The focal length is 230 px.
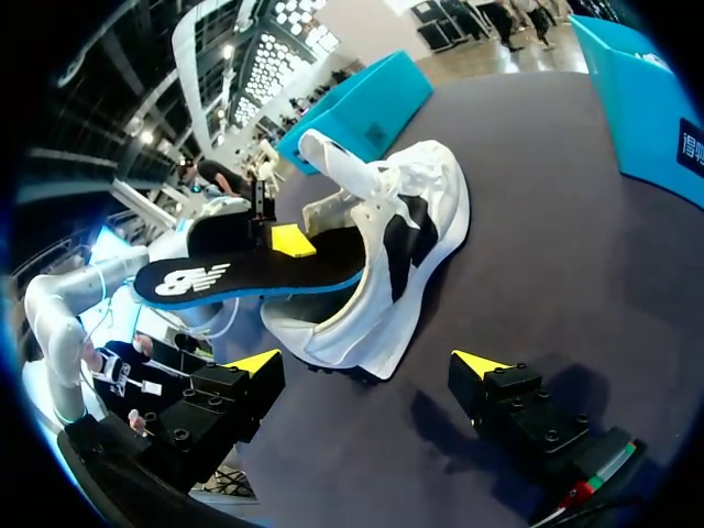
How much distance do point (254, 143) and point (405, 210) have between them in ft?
23.528

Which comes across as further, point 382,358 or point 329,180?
point 329,180

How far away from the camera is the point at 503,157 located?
232mm

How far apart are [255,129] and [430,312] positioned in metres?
7.339

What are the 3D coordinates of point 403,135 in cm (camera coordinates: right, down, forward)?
(7.3, -27.5, 41.2)

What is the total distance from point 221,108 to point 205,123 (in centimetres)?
67.2

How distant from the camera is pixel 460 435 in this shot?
5.50 inches

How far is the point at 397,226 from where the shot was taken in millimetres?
187

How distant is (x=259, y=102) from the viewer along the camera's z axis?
5003 millimetres

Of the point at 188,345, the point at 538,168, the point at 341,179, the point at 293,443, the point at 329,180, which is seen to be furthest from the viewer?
the point at 188,345

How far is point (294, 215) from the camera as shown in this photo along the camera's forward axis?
579 mm

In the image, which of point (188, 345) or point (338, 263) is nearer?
point (338, 263)

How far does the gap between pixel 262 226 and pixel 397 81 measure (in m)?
0.436

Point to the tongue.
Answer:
(336, 165)

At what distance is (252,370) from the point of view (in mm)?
77

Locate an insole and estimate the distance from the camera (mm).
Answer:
(242, 275), 139 mm

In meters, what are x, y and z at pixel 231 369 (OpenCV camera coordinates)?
(-0.054, 0.039, 0.074)

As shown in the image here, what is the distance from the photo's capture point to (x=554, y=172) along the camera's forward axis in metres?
0.176

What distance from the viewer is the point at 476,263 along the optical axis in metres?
0.204
